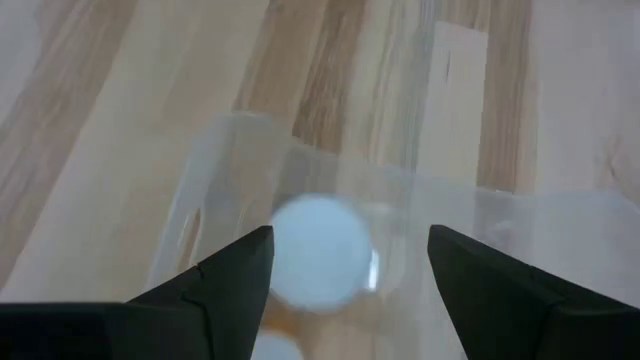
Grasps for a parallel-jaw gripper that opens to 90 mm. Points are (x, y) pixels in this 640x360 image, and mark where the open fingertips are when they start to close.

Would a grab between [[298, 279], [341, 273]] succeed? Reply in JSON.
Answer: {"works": false, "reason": "too_narrow"}

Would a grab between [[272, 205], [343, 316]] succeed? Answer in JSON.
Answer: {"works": true}

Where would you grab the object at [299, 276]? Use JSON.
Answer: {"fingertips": [[283, 192], [352, 316]]}

